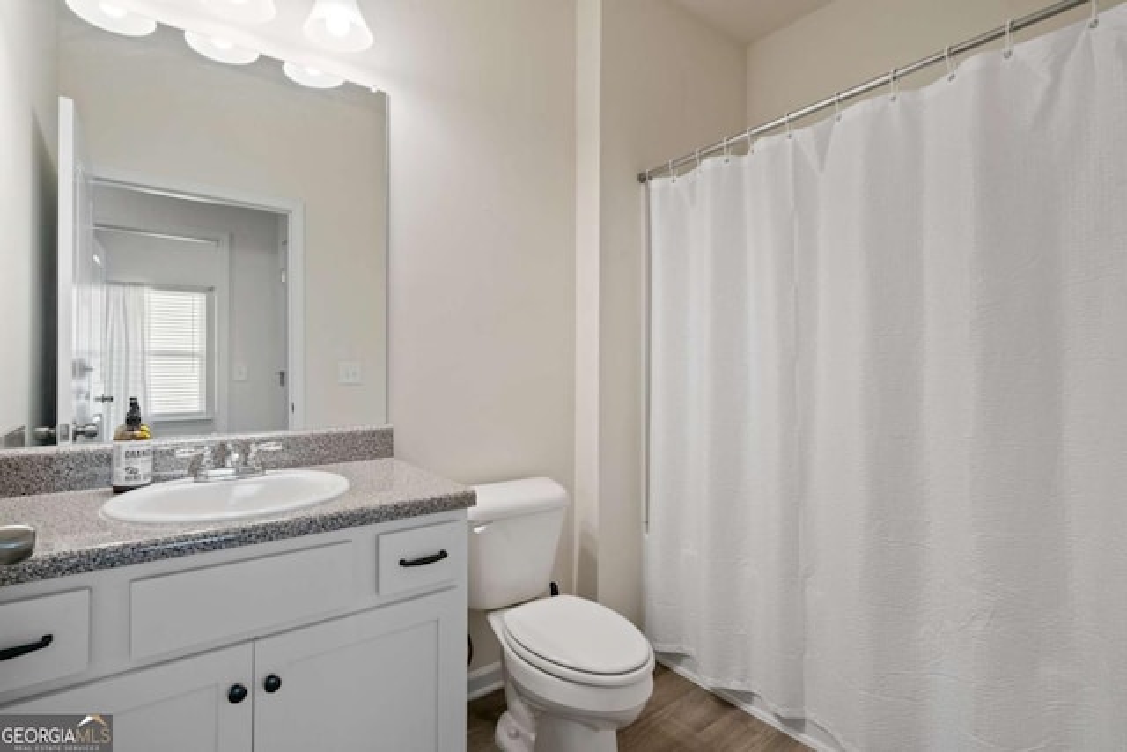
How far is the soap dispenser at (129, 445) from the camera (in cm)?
124.4
